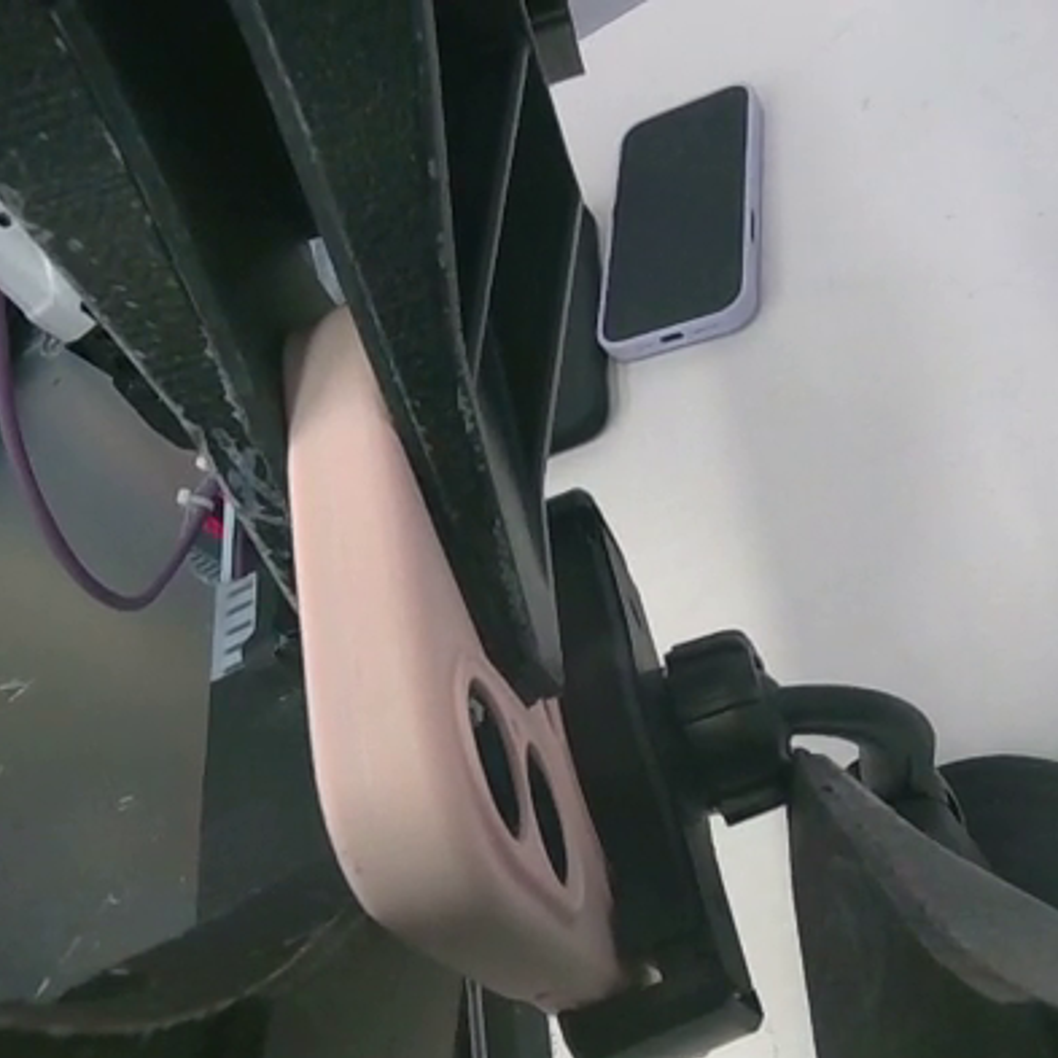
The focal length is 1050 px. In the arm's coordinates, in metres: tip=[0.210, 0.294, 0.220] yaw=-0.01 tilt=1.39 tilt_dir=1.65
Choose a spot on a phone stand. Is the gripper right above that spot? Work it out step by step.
Phone stand: pixel (644, 838)
Spot straight below the gripper: (631, 784)
Offset right in the image ≈ 0.004 m
Offset up in the image ≈ -0.010 m
Image right, in the arm's axes = (cos(yaw), sin(yaw)) = (cos(-0.01), sin(-0.01)) = (1.000, -0.010)
Image up, in the arm's axes = (-sin(yaw), cos(yaw)) = (0.010, 1.000)
Move = offset right * image right + offset up * image up = 0.004 * (1.000, -0.010) + (-0.010) * (0.010, 1.000) = (0.004, -0.010) m
New position = tip + move = (0.210, 0.294) + (0.004, -0.010) = (0.214, 0.284) m
Length of the move = sqrt(0.004^2 + (-0.010)^2) = 0.011 m
Lined up (within 0.02 m)? 0.011 < 0.02, so yes
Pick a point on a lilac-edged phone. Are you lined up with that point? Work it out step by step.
Lilac-edged phone: pixel (685, 222)
Spot straight below the gripper: (631, 784)
Offset right in the image ≈ -0.065 m, ignoring height (the point only appears right of the landing spot because of the viewpoint)
Offset up in the image ≈ 0.352 m
Image right, in the arm's axes = (cos(yaw), sin(yaw)) = (cos(-0.01), sin(-0.01)) = (1.000, -0.010)
Image up, in the arm's axes = (-sin(yaw), cos(yaw)) = (0.010, 1.000)
Move = offset right * image right + offset up * image up = -0.065 * (1.000, -0.010) + 0.352 * (0.010, 1.000) = (-0.061, 0.353) m
New position = tip + move = (0.210, 0.294) + (-0.061, 0.353) = (0.149, 0.647) m
Length of the move = sqrt((-0.061)^2 + 0.353^2) = 0.358 m
Lined up (within 0.02 m)? 0.358 >= 0.02, so no
